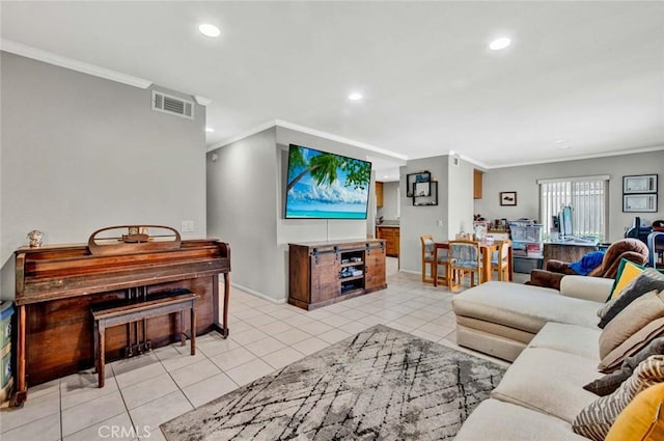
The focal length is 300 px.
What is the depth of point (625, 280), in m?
2.197
